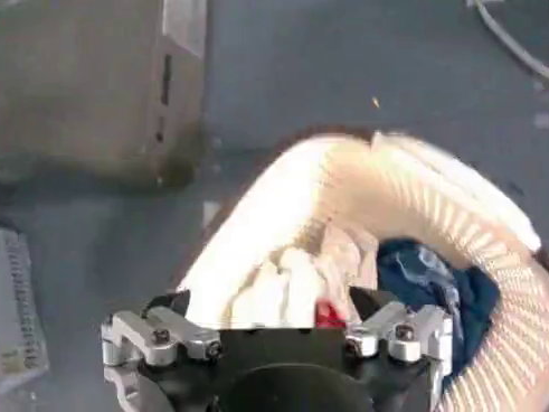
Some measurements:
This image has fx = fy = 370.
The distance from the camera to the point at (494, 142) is 32.3 centimetres.
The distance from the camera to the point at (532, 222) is 31.0 centimetres.
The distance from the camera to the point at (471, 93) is 33.2 centimetres.
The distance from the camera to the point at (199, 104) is 45.1 centimetres.
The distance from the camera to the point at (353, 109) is 37.6 centimetres.
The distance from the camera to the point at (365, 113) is 37.1 centimetres.
